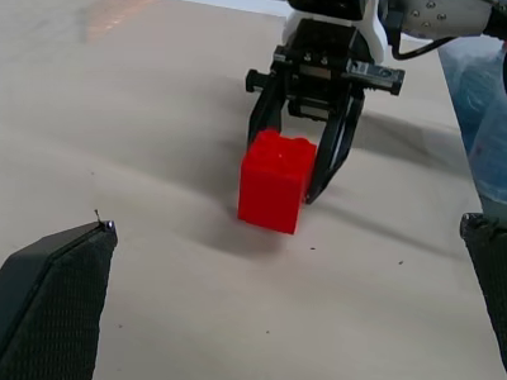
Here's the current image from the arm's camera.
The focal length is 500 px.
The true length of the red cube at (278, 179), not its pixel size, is 5.0 cm.
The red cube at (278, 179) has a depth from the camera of 24.7 cm.
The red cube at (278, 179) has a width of 3.4 cm.
